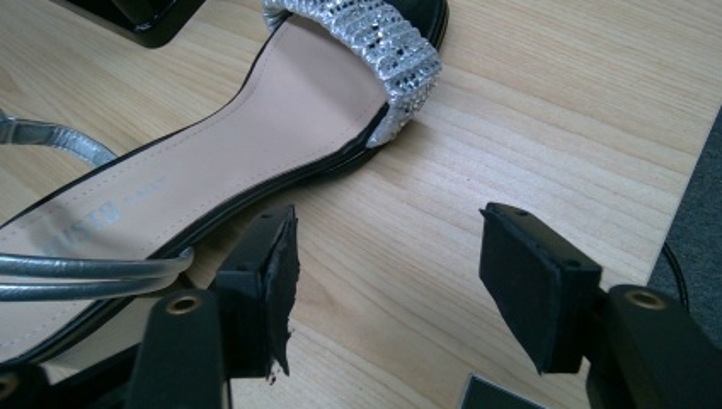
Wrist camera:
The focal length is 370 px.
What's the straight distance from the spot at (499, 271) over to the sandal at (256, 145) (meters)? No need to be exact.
Close to 0.11 m.
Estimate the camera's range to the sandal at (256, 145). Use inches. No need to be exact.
That's 6 in.
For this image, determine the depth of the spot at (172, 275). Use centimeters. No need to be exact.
About 12 cm from the camera.
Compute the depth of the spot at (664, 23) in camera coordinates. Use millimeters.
I'd say 177 mm.
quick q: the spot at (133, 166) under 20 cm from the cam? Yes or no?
yes
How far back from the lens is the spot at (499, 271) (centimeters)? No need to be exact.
Maybe 9 cm.
